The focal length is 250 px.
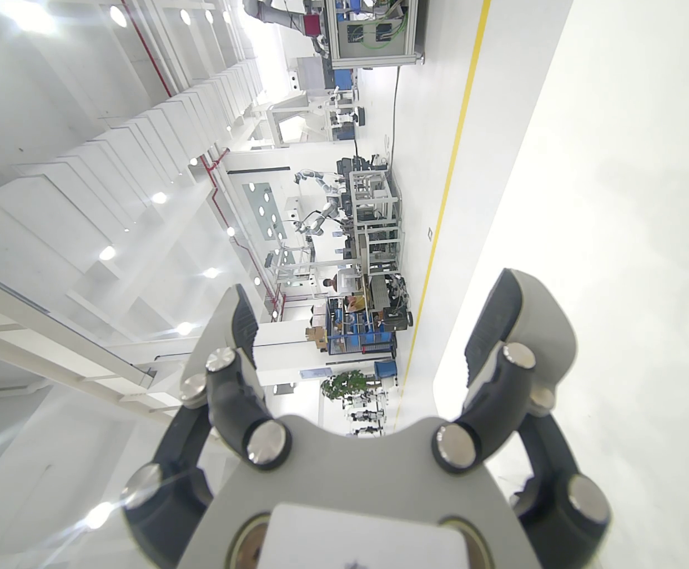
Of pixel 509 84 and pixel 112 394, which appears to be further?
pixel 112 394

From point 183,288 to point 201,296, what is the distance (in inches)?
20.40

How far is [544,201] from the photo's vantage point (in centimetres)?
25.9

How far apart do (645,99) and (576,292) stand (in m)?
0.17

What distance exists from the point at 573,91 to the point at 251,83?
789.6cm

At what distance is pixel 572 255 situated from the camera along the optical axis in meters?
0.23

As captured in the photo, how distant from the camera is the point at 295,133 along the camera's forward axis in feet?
20.93

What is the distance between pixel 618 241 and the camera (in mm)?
187

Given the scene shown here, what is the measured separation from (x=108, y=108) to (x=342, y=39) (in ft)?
14.44

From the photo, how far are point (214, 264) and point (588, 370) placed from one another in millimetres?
7204

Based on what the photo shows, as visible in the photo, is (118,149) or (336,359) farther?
(336,359)

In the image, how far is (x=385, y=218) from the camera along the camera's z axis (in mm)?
4045

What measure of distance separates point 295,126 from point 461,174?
5.91m

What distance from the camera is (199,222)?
19.472 feet

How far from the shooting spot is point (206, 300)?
20.970 ft

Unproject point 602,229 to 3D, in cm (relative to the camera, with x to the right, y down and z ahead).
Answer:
(23.0, -4.9, 19.9)

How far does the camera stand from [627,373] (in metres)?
0.20

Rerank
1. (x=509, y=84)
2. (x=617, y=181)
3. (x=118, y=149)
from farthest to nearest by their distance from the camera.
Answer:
(x=118, y=149)
(x=509, y=84)
(x=617, y=181)

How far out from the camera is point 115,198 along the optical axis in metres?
3.67

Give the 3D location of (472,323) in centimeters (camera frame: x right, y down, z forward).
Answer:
(26.1, 7.8, 48.6)

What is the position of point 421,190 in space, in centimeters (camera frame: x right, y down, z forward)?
(95.5, -115.3, 288.3)

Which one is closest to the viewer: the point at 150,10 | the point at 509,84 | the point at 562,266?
the point at 562,266

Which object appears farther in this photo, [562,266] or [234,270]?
[234,270]
